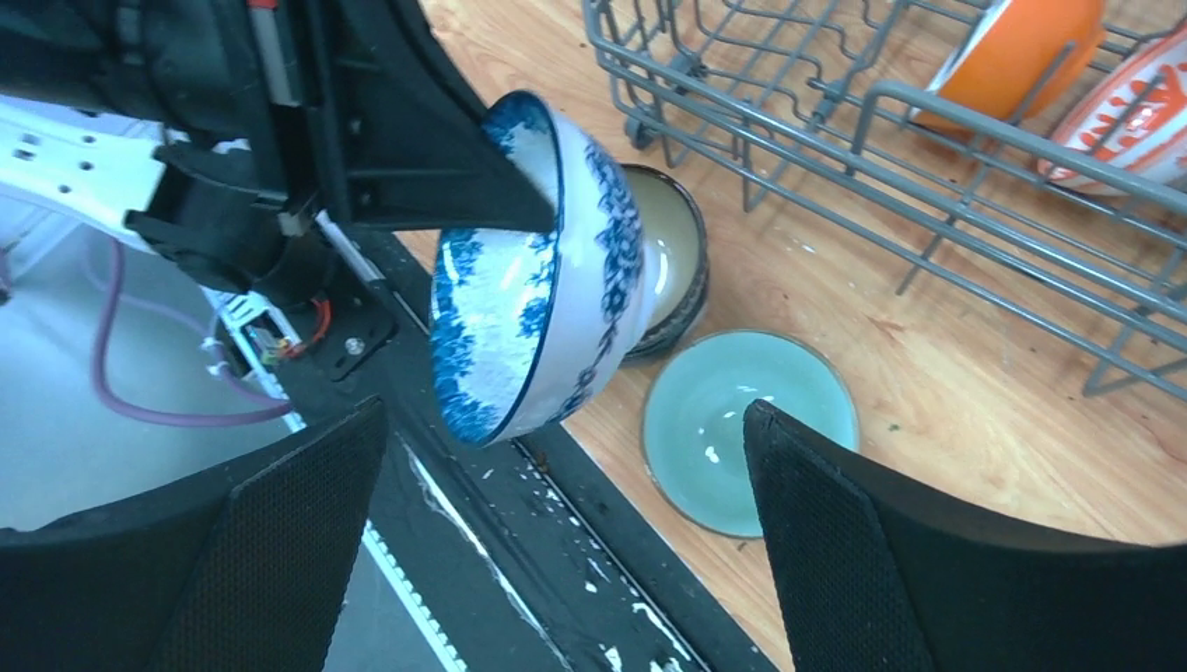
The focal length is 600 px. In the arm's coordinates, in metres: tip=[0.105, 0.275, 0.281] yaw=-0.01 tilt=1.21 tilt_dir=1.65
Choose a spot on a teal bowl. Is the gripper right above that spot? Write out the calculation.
Teal bowl: pixel (739, 367)
Where the gripper would land: (666, 485)
Offset right in the picture ≈ 0.044 m
Offset up in the picture ≈ 0.070 m
Picture right, in the arm's axes = (cos(yaw), sin(yaw)) = (cos(-0.01), sin(-0.01)) = (1.000, -0.010)
Picture up, in the arm's axes = (-sin(yaw), cos(yaw)) = (0.010, 1.000)
Move = offset right · picture right + offset up · picture up = 0.044 · (1.000, -0.010) + 0.070 · (0.010, 1.000) = (0.045, 0.070) m
New position = tip + move = (0.105, 0.275) + (0.045, 0.070) = (0.150, 0.345) m
Distance to move = √(0.045² + 0.070²) = 0.083 m
Lined up (within 0.02 m)? 0.083 ≥ 0.02, so no
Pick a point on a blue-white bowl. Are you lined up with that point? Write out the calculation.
Blue-white bowl: pixel (562, 349)
Where the gripper would land: (666, 485)
Offset right in the picture ≈ -0.003 m
Offset up in the picture ≈ 0.019 m
Picture right, in the arm's axes = (cos(yaw), sin(yaw)) = (cos(-0.01), sin(-0.01)) = (1.000, -0.010)
Picture up, in the arm's axes = (-sin(yaw), cos(yaw)) = (0.010, 1.000)
Move = offset right · picture right + offset up · picture up = -0.003 · (1.000, -0.010) + 0.019 · (0.010, 1.000) = (-0.003, 0.019) m
New position = tip + move = (0.105, 0.275) + (-0.003, 0.019) = (0.102, 0.294) m
Distance to move = √((-0.003)² + 0.019²) = 0.019 m
Lined up (within 0.02 m)? 0.019 < 0.02, so yes
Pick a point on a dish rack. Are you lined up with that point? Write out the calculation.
Dish rack: pixel (769, 84)
Where the gripper would land: (666, 485)
Offset right in the picture ≈ 0.085 m
Offset up in the picture ≈ 0.302 m
Picture right, in the arm's axes = (cos(yaw), sin(yaw)) = (cos(-0.01), sin(-0.01)) = (1.000, -0.010)
Picture up, in the arm's axes = (-sin(yaw), cos(yaw)) = (0.010, 1.000)
Move = offset right · picture right + offset up · picture up = 0.085 · (1.000, -0.010) + 0.302 · (0.010, 1.000) = (0.088, 0.301) m
New position = tip + move = (0.105, 0.275) + (0.088, 0.301) = (0.193, 0.576) m
Distance to move = √(0.088² + 0.301²) = 0.314 m
Lined up (within 0.02 m)? 0.314 ≥ 0.02, so no
